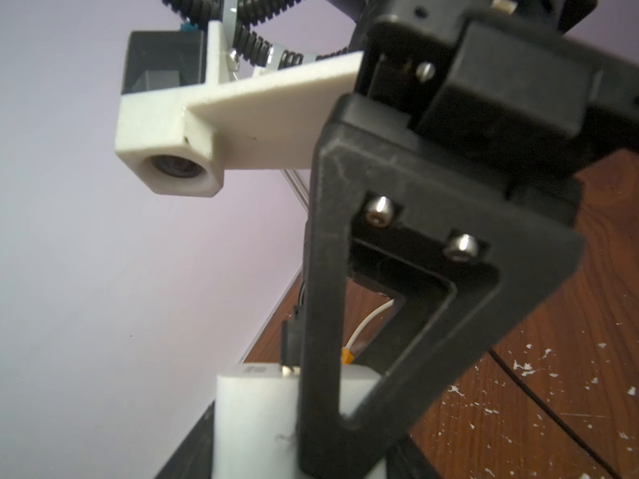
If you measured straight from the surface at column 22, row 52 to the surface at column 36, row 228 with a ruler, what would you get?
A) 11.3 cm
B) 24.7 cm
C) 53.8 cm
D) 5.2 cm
B
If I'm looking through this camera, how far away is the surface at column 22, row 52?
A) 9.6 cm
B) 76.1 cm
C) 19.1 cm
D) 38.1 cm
D
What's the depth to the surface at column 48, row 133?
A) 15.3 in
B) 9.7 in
A
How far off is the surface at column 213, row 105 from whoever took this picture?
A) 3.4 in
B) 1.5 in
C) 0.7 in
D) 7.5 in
A
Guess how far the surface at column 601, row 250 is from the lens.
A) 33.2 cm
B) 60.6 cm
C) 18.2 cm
A
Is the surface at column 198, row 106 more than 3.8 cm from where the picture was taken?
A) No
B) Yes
B
